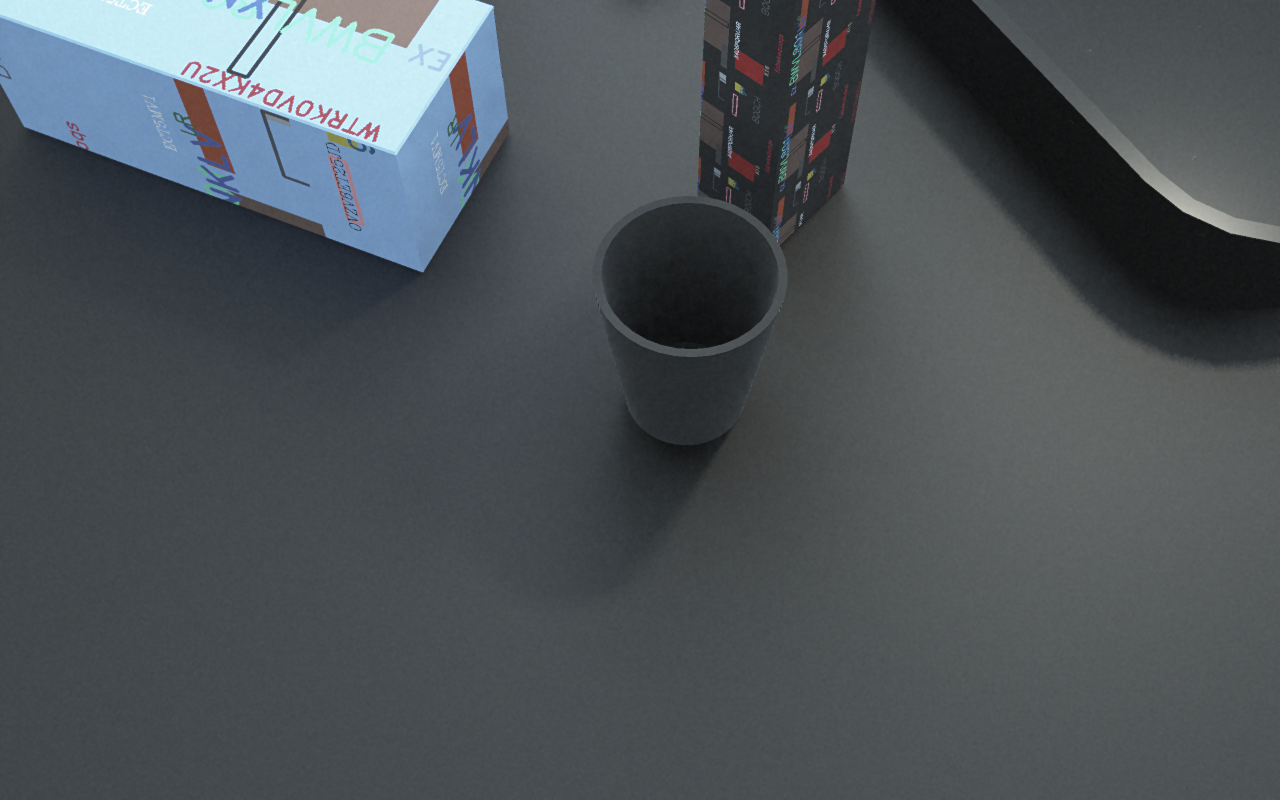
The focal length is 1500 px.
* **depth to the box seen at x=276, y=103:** 545 millimetres
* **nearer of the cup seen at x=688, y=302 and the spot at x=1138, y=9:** The cup seen at x=688, y=302
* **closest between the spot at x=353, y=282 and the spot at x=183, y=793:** The spot at x=183, y=793
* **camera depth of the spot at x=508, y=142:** 629 millimetres
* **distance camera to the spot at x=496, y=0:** 670 millimetres
